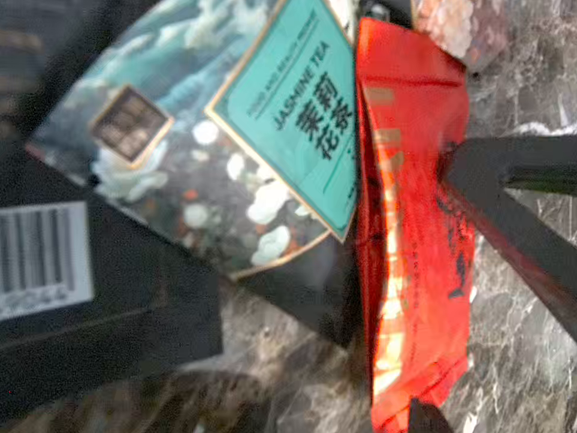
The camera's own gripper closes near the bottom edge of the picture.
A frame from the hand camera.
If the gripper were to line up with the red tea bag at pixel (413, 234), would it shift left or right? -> right
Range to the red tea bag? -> roughly 4 in
